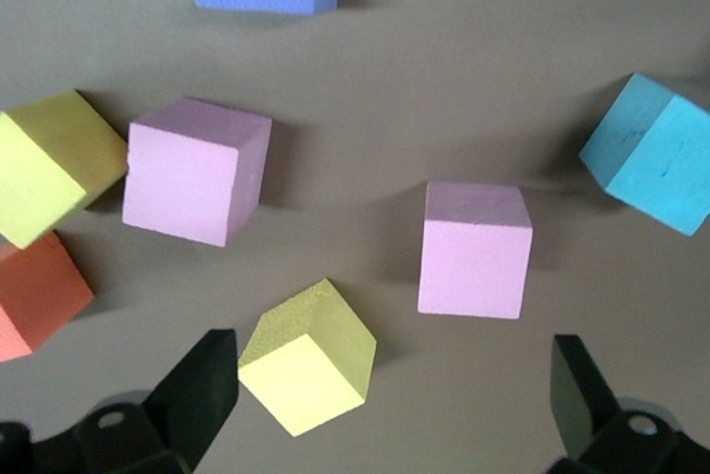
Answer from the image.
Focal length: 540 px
If the image's left-right axis were kept as is, which side of the orange-red block near [35, 290] would the pink block near [477, 223] be on: right or left?
right
Keeping the orange-red block near [35, 290] visible while masking the purple block near [198, 152], from which side of the image should a card slide in: left or right?
right
Of the purple block near [198, 152] and the light blue block near [659, 152], how many sit further right in the photo than the light blue block near [659, 152]: one or none?
none
If I pad the canvas so the light blue block near [659, 152] ends up centred, which side needs the extra padding, right or left?
right
